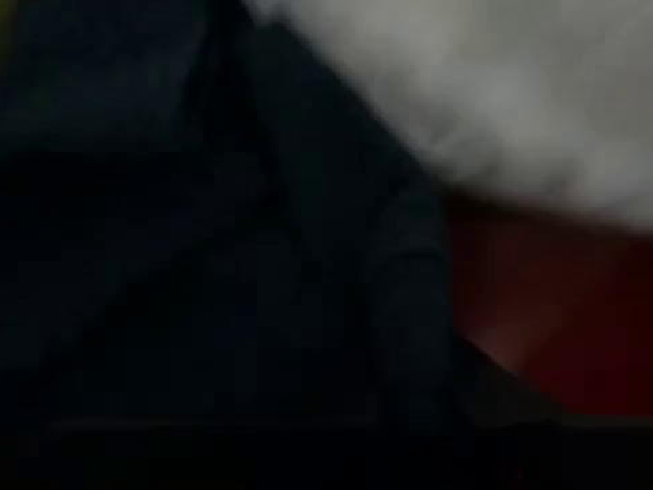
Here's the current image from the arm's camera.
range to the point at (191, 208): 16.6 centimeters
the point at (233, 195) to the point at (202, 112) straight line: 3.3 centimeters
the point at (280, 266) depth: 15.6 centimeters
